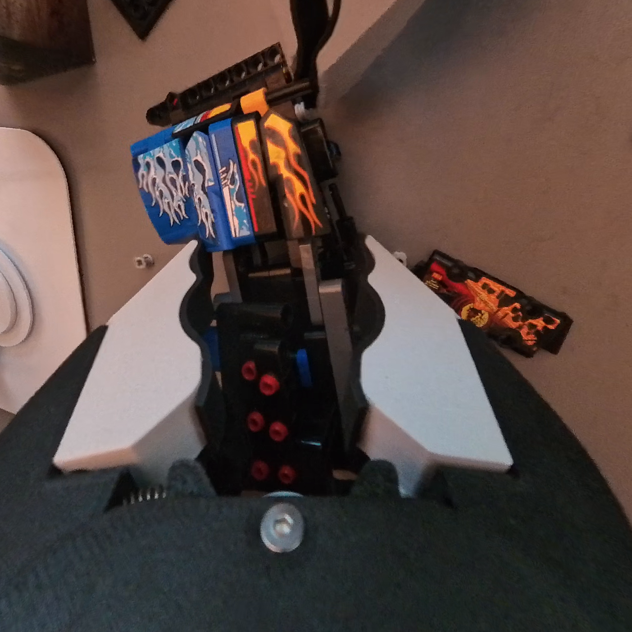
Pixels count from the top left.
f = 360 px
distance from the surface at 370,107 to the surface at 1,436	16 cm
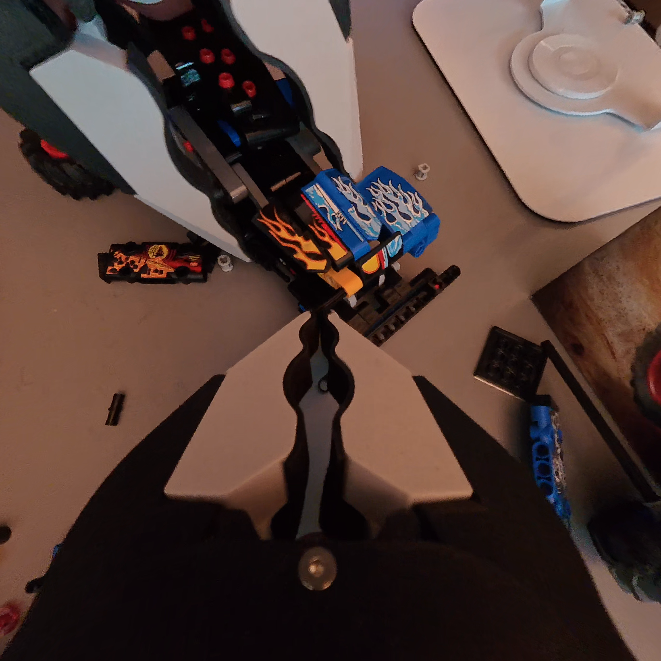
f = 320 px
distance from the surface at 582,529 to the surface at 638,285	11 cm
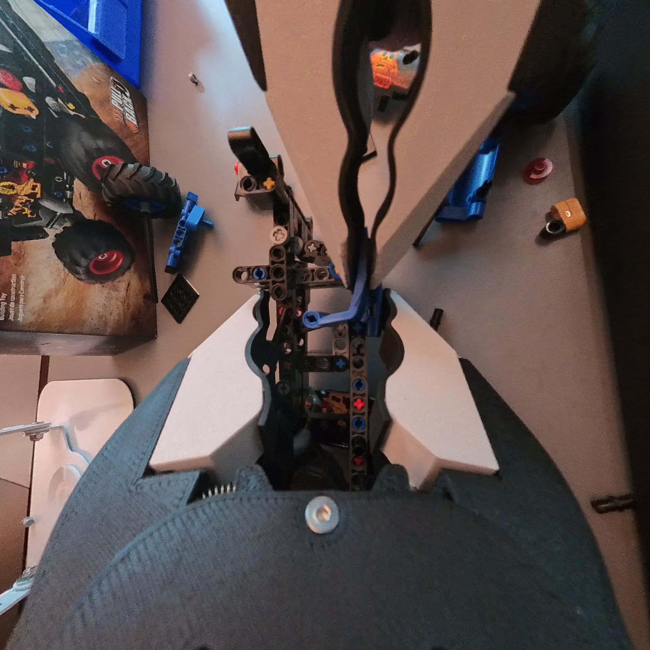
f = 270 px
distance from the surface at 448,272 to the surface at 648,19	13 cm
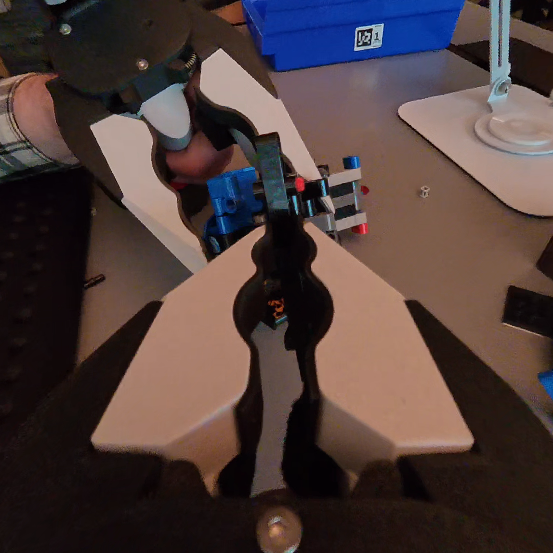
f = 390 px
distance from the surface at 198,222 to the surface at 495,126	31 cm
